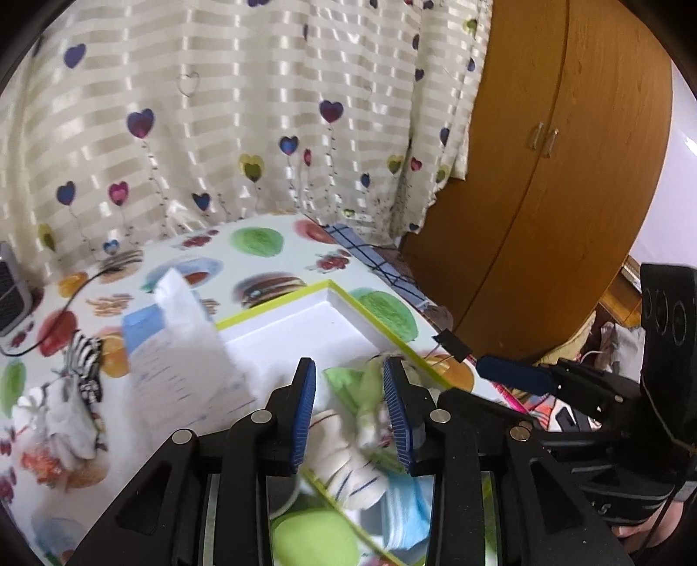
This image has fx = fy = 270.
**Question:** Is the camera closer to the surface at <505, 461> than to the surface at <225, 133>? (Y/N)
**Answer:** Y

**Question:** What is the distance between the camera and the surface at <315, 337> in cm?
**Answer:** 29.8

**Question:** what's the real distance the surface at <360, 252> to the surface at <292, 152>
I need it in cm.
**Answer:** 33.9

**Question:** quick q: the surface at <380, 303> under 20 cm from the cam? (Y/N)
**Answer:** N

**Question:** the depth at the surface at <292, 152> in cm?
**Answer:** 52.5

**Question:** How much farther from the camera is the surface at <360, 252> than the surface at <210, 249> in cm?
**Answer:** 36.1

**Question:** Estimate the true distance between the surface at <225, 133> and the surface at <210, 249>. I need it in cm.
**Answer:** 27.7

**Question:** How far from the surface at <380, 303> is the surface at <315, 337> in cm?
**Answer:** 10.8

